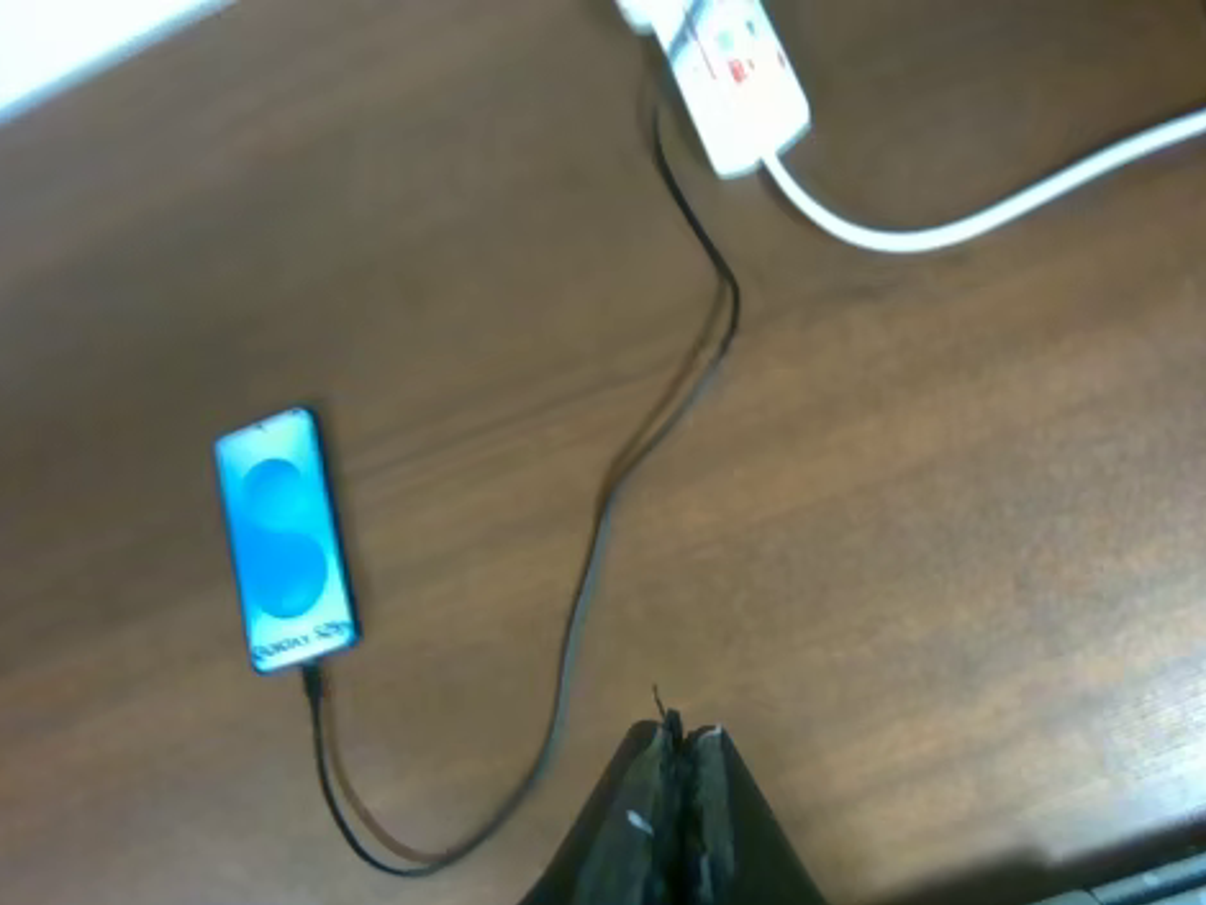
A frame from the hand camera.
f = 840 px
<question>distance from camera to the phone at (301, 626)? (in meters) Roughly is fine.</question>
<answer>0.51 m or so.</answer>
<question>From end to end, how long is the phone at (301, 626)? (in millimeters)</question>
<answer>Around 158 mm long.</answer>
